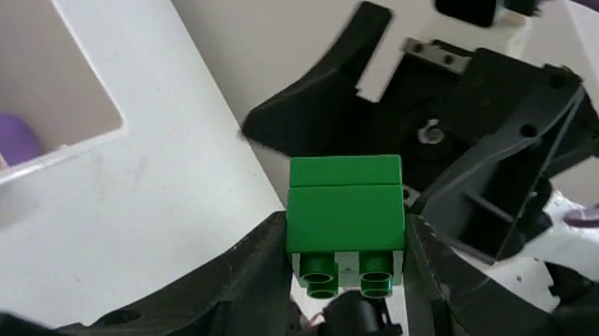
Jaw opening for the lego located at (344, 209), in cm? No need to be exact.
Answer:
~3 cm
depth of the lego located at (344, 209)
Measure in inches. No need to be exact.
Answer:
~5 in
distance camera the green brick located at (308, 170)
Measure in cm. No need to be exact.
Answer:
~14 cm
